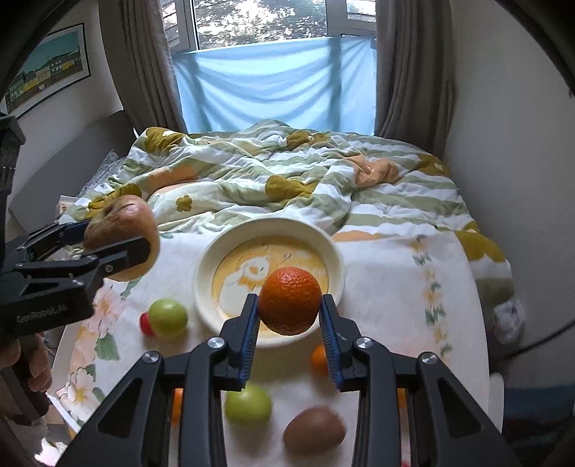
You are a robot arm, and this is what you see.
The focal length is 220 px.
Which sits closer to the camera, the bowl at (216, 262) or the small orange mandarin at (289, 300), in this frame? The small orange mandarin, by the look of it.
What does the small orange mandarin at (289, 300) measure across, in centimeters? Looks like 3.2 centimeters.
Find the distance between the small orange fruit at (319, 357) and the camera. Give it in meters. Depth: 0.206 meters.
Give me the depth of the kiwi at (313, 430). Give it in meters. The depth is 0.148 meters.
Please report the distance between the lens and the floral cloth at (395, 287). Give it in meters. Maybe 0.282 meters.
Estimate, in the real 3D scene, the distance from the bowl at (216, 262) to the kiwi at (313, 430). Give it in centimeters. I get 25.7 centimeters.
